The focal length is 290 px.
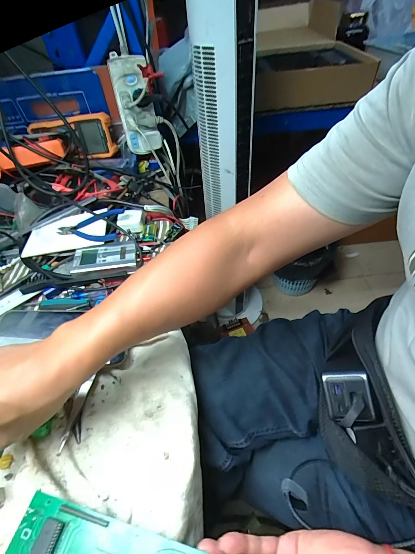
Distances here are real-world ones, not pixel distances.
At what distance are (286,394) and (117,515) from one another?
0.805 feet

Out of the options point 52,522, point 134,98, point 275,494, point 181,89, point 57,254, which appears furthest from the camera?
point 181,89

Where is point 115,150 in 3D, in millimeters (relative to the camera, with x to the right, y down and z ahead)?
(-191, -263, 610)

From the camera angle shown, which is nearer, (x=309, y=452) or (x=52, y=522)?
(x=52, y=522)

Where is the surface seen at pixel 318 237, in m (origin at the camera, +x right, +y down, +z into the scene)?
(0.106, -0.038, 0.281)

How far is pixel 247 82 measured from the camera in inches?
23.92

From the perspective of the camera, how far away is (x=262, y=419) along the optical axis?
41.2cm

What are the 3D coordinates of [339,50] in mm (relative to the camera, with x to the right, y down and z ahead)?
(405, -692, 901)

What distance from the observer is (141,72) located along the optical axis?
52.5 cm

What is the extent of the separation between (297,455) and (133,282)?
0.347m

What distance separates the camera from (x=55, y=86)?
53.1 cm

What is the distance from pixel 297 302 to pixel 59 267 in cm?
101.3

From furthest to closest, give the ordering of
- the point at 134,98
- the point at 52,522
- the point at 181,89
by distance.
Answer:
the point at 181,89 → the point at 134,98 → the point at 52,522

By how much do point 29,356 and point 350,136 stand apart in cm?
33.9

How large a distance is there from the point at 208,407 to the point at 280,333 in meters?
0.162

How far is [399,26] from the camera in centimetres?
98.2

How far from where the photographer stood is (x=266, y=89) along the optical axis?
2.291ft

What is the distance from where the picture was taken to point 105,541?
0.260m

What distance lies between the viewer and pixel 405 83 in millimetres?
213

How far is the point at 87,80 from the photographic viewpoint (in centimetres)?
53.2

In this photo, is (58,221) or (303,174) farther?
(58,221)

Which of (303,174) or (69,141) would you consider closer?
(303,174)

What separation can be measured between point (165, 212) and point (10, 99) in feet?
1.113
